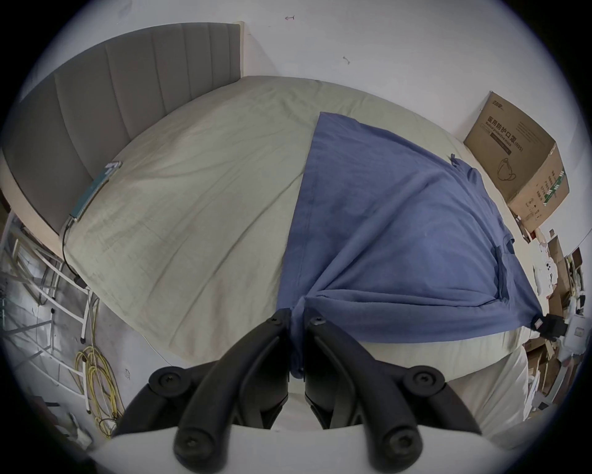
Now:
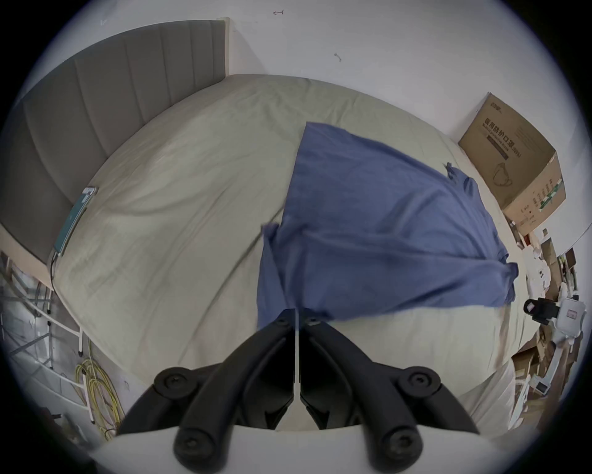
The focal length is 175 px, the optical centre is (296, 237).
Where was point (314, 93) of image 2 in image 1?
[326, 91]
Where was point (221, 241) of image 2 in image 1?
[247, 194]
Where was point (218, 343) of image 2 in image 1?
[238, 280]
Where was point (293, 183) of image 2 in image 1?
[310, 156]
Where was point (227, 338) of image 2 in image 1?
[248, 274]
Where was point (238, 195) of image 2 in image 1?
[262, 162]
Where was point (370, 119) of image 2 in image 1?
[377, 114]
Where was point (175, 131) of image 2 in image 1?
[199, 118]
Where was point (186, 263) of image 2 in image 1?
[213, 211]
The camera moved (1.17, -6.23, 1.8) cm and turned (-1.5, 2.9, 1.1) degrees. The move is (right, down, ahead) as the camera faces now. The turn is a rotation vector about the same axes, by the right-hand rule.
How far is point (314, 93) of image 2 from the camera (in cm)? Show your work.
In image 1: (326, 91)
Lens distortion: too large to triangulate
Estimated depth ≈ 51.0 cm
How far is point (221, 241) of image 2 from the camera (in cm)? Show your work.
In image 1: (247, 194)
Lens distortion: small
Corrected for the turn = (247, 194) rotated by (1.5, -2.9, -1.1) degrees = (236, 189)
Disparity in y = 189 - 241 = -52 px
Pixels from centre = 189 - 237 = -48 px
Depth = (focal length · move down - pixels from centre · move ahead) / disparity = (175 · (-6.23) - (-48) · 1.8) / (-52) = (-1090.25 - (-86.4)) / (-52) = -1003.85 / (-52) = 19.3 cm
